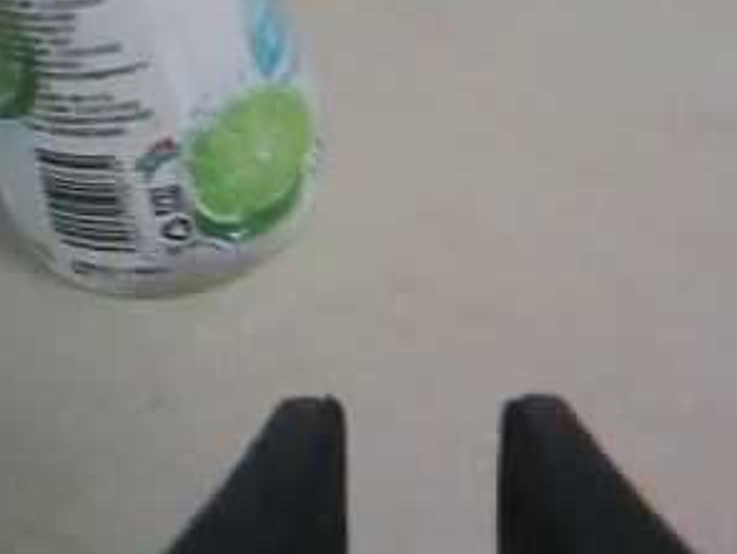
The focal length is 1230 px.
1. Is the camera more than 70 centimetres away from pixel column 364, row 33?
no
2. Tell me the distance between the camera and pixel column 166, row 299. [centimetres] No need to be exact. Say it as you would aloud.
twenty-seven centimetres
3. What distance is pixel column 485, row 547 from the camera at? [centimetres] No need to be exact. Say it as you would aloud.
nine centimetres
4. Which one is closer up, pixel column 284, row 527 or pixel column 600, row 342?
pixel column 284, row 527
5. What depth would a depth sensor at the camera report for pixel column 735, row 337? [centimetres] No need to be exact. Say it as you would aloud.
twenty-five centimetres
